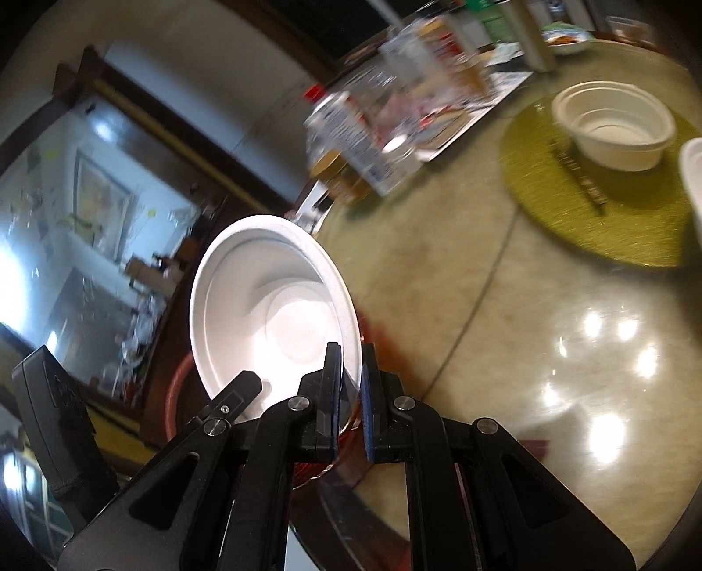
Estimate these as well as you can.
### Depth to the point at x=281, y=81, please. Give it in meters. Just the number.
1.215

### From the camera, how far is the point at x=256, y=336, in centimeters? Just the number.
18.9

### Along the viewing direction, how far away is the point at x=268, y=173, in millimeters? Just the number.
1779

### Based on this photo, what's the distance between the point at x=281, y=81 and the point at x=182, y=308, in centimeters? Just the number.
134.8

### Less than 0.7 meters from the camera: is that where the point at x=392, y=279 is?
yes

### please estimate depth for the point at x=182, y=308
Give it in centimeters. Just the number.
99.2

